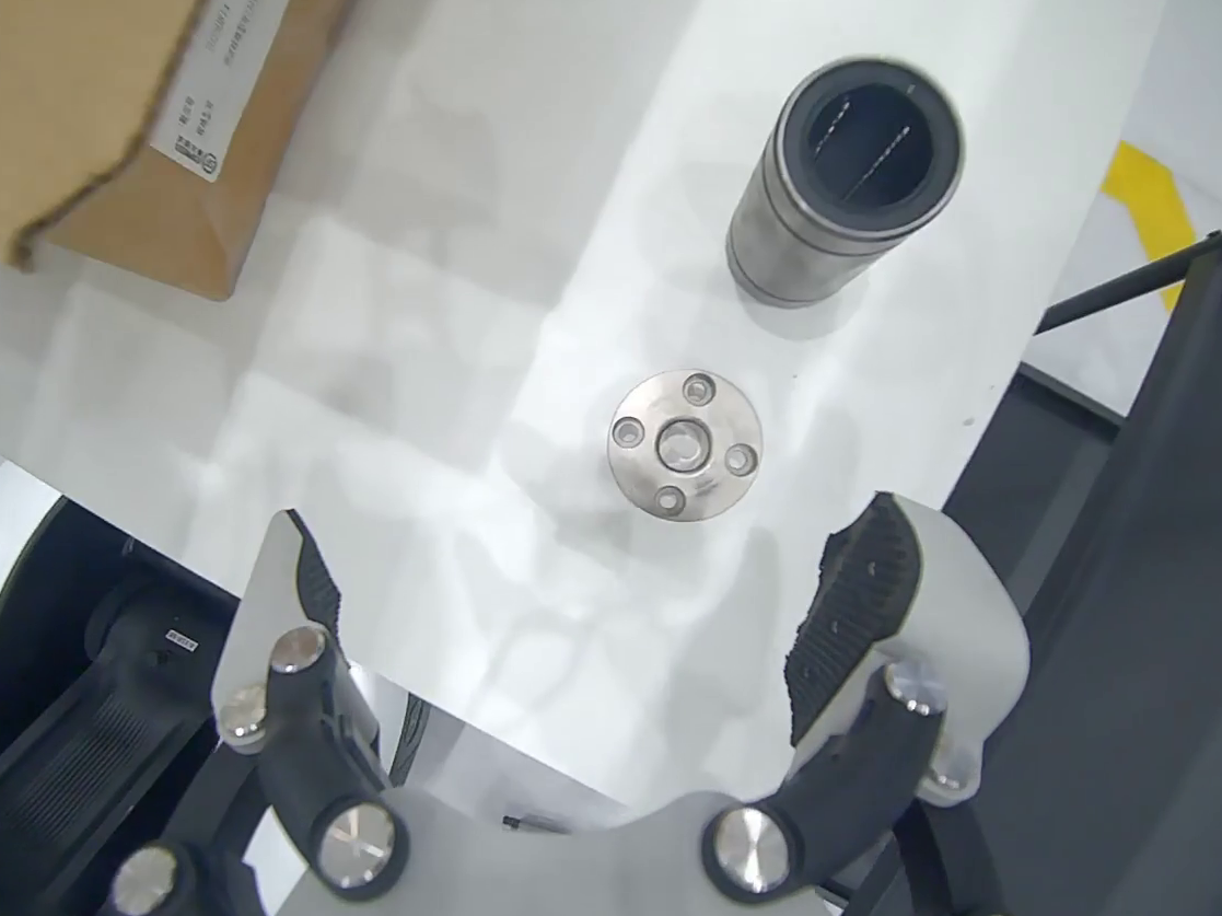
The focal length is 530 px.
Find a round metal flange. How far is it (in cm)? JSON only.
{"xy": [686, 437], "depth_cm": 20.8}
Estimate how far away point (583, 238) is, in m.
0.210
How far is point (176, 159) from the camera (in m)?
0.167
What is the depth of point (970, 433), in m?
0.198
